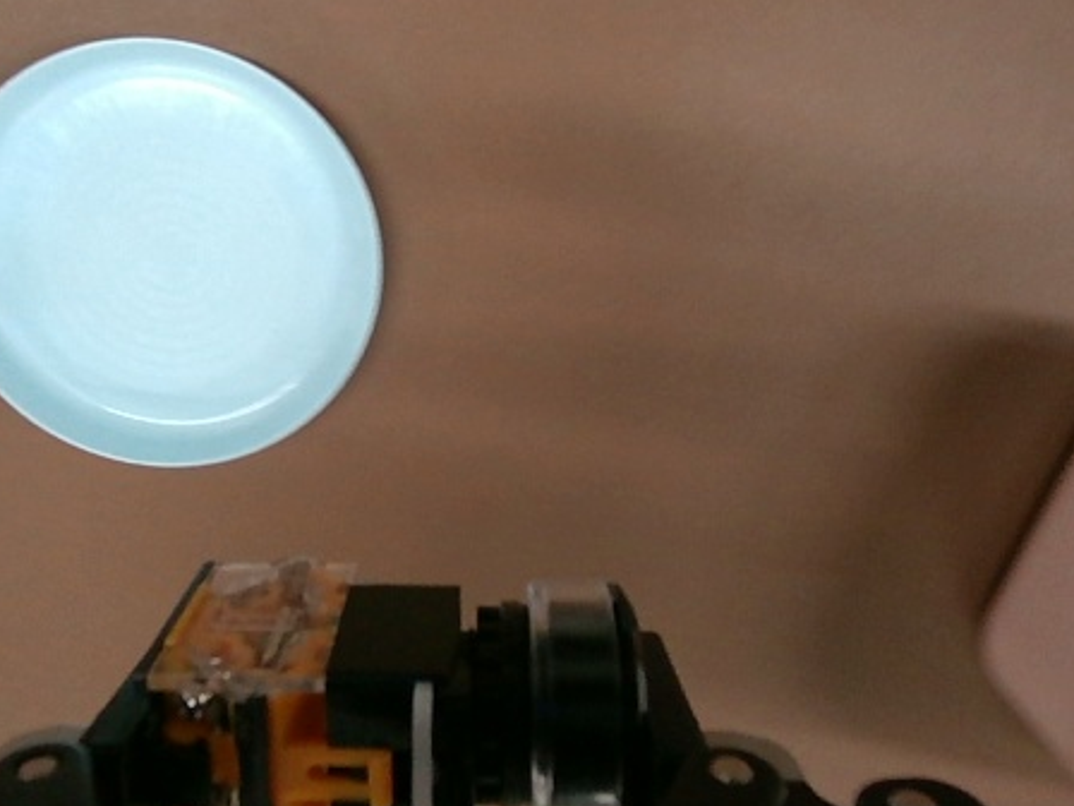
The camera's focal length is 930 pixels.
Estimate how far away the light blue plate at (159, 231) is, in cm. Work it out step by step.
Real span ≈ 18.6 cm
Edge pixels: (157, 39), (157, 464)
Span in the image = 464 - 39 = 425 px
Depth = focal length * real span / span in the image = 930 * 18.6 / 425 = 40.7 cm
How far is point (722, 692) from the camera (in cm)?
51.0
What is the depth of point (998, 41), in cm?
41.8
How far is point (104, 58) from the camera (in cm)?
37.4
